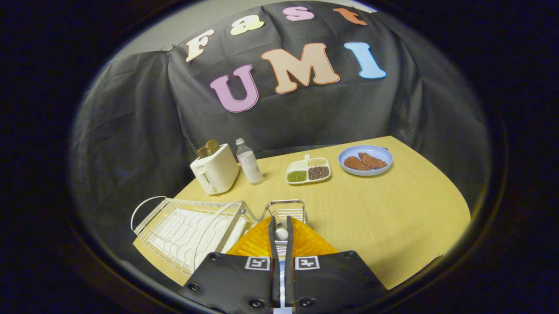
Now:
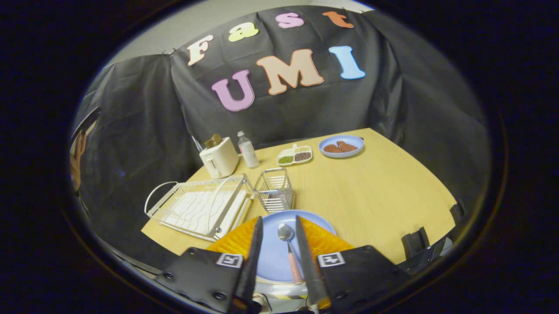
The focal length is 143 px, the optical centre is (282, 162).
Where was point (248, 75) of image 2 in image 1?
[252, 71]
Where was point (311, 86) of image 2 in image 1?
[326, 84]
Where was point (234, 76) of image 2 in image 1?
[235, 72]
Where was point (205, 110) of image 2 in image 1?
[202, 111]
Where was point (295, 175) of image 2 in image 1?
[310, 198]
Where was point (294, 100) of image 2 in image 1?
[305, 101]
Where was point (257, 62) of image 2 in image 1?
[263, 55]
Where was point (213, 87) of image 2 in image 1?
[211, 85]
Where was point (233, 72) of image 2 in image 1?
[235, 67]
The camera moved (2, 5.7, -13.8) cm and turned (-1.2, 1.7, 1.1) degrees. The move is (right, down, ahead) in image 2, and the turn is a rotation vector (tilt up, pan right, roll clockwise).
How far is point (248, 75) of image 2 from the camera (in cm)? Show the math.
Match in image 1: (252, 71)
Lens distortion: too large to triangulate
Depth ≈ 74.5 cm
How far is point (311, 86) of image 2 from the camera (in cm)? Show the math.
Match in image 1: (326, 84)
Lens distortion: too large to triangulate
Depth ≈ 73.0 cm
